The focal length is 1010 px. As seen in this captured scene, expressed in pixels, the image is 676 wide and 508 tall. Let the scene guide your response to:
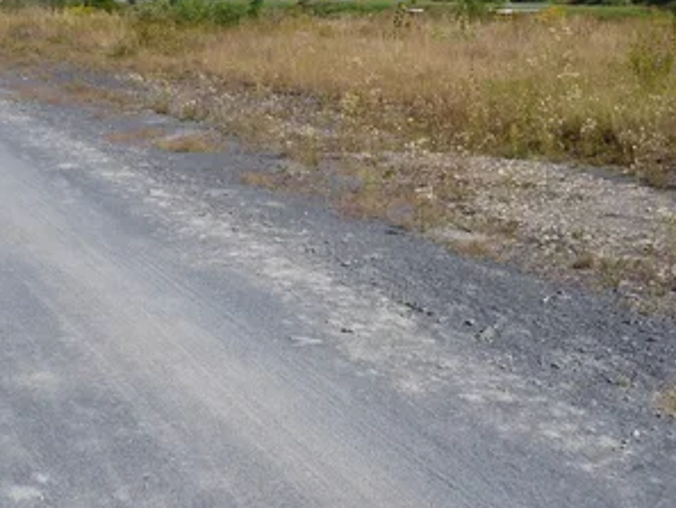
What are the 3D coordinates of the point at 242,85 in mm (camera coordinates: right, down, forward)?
(-1538, -2717, 16324)

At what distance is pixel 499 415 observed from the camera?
4.46 metres

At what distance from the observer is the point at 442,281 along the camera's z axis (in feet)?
21.2

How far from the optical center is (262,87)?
1585 cm

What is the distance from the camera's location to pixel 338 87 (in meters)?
14.9

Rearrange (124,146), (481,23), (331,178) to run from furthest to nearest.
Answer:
(481,23), (124,146), (331,178)

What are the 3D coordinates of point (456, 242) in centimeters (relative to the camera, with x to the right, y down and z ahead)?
(86, -8, 736)

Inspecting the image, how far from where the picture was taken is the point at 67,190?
922 cm

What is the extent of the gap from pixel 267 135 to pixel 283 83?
171 inches

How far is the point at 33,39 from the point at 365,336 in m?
21.3

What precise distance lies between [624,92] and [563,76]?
3.86ft

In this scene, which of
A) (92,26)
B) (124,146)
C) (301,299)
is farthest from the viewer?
(92,26)

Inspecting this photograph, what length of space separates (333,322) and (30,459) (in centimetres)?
206

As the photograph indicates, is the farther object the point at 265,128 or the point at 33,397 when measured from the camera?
the point at 265,128

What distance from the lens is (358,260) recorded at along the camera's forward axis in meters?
6.94

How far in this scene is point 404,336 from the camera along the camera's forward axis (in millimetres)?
5490

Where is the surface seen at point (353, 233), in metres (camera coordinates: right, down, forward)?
(0.12, -0.16, 7.67)

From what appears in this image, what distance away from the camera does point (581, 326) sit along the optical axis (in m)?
5.58

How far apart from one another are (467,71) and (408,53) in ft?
7.62

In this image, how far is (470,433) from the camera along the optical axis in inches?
169

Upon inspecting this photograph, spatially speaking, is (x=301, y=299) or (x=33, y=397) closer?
(x=33, y=397)

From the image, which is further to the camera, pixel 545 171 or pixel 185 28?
pixel 185 28

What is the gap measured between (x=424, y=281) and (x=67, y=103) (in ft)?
32.2
